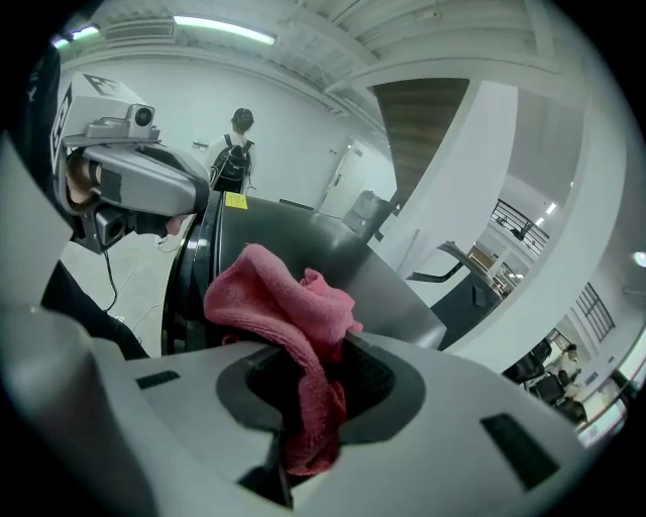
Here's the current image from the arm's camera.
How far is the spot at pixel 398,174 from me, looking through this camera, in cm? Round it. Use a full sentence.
The spot at pixel 398,174 is at a depth of 251 cm.
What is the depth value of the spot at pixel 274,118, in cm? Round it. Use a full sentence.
The distance between the lens and the spot at pixel 274,118 is 225 cm.
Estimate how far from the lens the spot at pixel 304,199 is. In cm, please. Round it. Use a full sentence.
Measured from the camera, the spot at pixel 304,199 is 367 cm away.
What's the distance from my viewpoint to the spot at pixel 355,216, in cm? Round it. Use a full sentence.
The spot at pixel 355,216 has a depth from the camera of 256 cm.
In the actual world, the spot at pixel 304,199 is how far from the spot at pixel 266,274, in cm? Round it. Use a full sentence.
The distance of the spot at pixel 304,199 from the spot at pixel 266,274 is about 386 cm.
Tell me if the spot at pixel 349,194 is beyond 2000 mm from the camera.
yes
